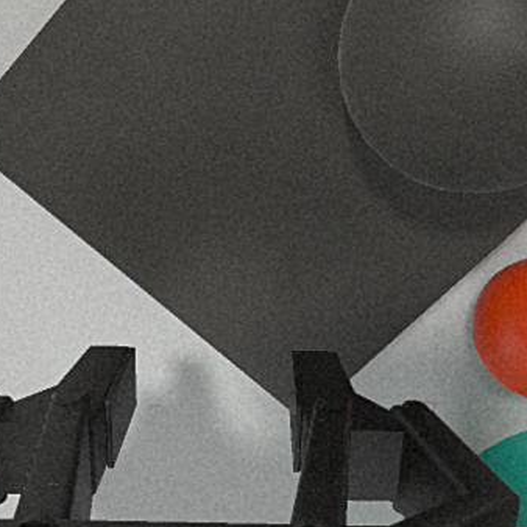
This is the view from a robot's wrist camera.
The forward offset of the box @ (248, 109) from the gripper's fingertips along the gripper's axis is 0.033 meters.
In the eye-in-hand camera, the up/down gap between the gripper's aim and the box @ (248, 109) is 0.057 meters up.
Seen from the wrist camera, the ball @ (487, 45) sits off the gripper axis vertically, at 0.072 meters up.
